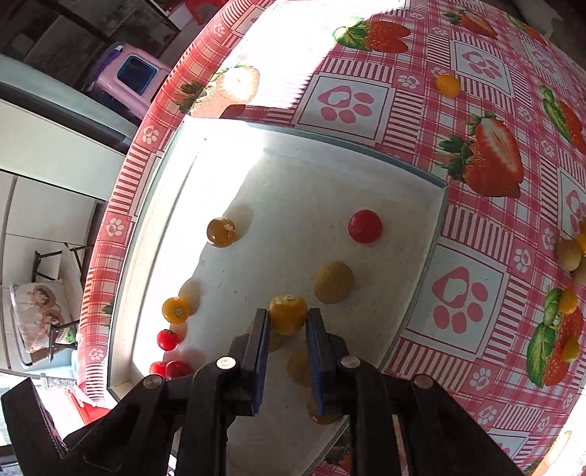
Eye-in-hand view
Prompt: Estimate depth: the strawberry-print tablecloth seen at (x=482, y=160). Tell me briefly.
Response: Roughly 14.1 cm from the viewpoint.

Prompt: From where this photo was taken, how far away is the spot at (x=128, y=127)? Tell me briefly.
Response: Estimated at 99.3 cm.

Prompt: Depth of the spot at (x=296, y=309) from the viewer? Tell me briefly.
Response: Approximately 11.4 cm.

Prompt: Range to the spot at (x=193, y=223)? Tell me briefly.
Response: About 19.7 cm from the camera.

Prompt: The spot at (x=296, y=400) or the spot at (x=119, y=174), which one's closer? Answer in a sentence.
Response: That's the spot at (x=296, y=400).

Prompt: Estimate depth: the spot at (x=213, y=214). Tell me briefly.
Response: Looks like 19.3 cm.

Prompt: how far away is the spot at (x=218, y=115) from the camera in this shot
Tell me briefly.
Response: Roughly 21.6 cm.

Prompt: Let me check the distance from the strawberry-print tablecloth seen at (x=482, y=160) to the spot at (x=296, y=400). Tell me briefly.
Response: Estimated: 23.3 cm.

